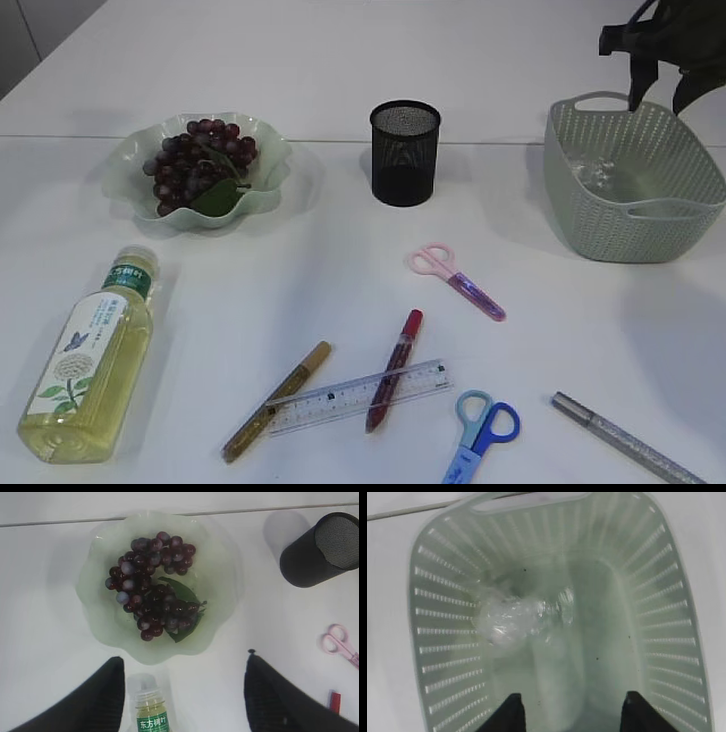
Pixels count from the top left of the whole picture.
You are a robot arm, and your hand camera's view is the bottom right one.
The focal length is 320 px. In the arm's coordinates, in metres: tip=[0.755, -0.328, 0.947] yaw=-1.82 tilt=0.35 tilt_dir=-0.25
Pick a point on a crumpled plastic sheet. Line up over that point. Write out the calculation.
Crumpled plastic sheet: at (519, 618)
Where the gripper would land: (568, 653)
Offset right in the image: about -0.041 m
Offset up in the image: about 0.029 m
Image right, in the arm's axes = (cos(yaw), sin(yaw)) = (cos(-1.82), sin(-1.82)) = (-0.247, -0.969)
Image up, in the arm's axes = (-sin(yaw), cos(yaw)) = (0.969, -0.247)
Move = offset right * image right + offset up * image up = -0.041 * (-0.247, -0.969) + 0.029 * (0.969, -0.247) = (0.038, 0.033) m
Target = tip + move = (0.755, -0.328) + (0.038, 0.033) = (0.793, -0.295) m
Length of the move = sqrt(0.038^2 + 0.033^2) = 0.050 m
Lined up before moving (within 0.02 m)? 0.050 >= 0.02, so no
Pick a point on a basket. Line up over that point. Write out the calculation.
Basket: at (670, 615)
Where the gripper would land: (568, 653)
Offset right in the image: about 0.068 m
Offset up in the image: about 0.032 m
Image right, in the arm's axes = (cos(yaw), sin(yaw)) = (cos(-1.82), sin(-1.82)) = (-0.247, -0.969)
Image up, in the arm's axes = (-sin(yaw), cos(yaw)) = (0.969, -0.247)
Move = offset right * image right + offset up * image up = 0.068 * (-0.247, -0.969) + 0.032 * (0.969, -0.247) = (0.014, -0.074) m
Target = tip + move = (0.755, -0.328) + (0.014, -0.074) = (0.769, -0.402) m
Length of the move = sqrt(0.014^2 + (-0.074)^2) = 0.075 m
Lined up before moving (within 0.02 m)? 0.075 >= 0.02, so no
